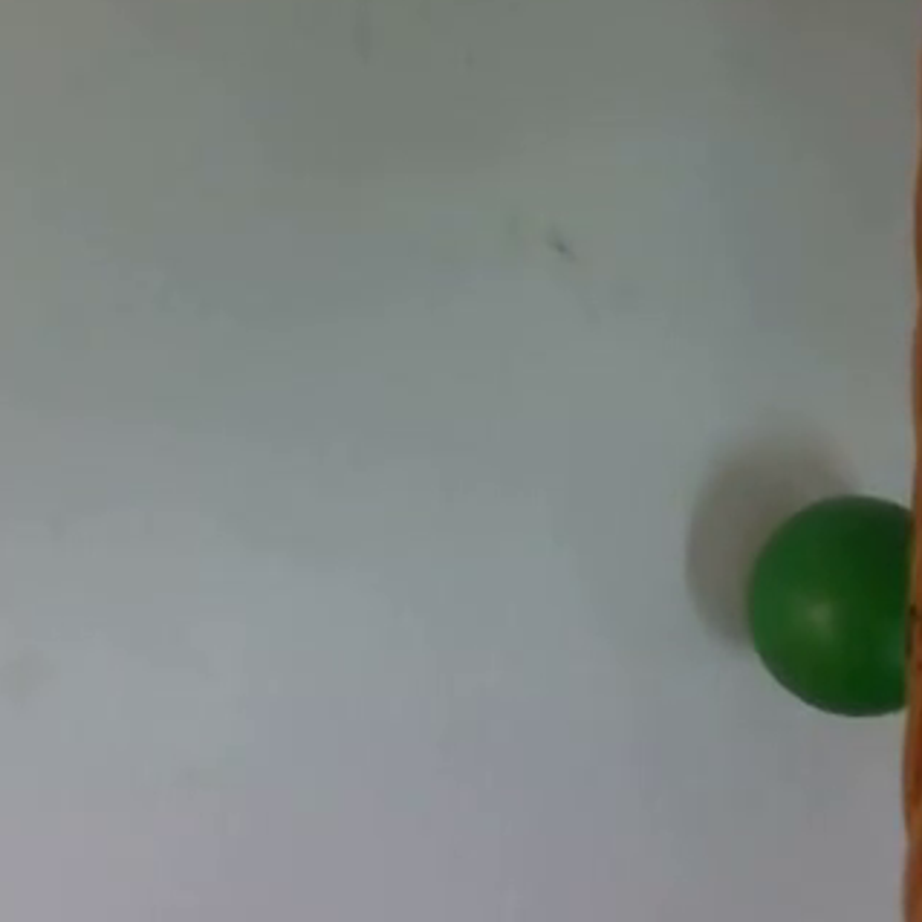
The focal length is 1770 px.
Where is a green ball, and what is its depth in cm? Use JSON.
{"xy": [830, 579], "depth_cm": 35.4}
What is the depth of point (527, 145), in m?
0.348
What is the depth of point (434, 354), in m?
0.344
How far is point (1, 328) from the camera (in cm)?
30.8
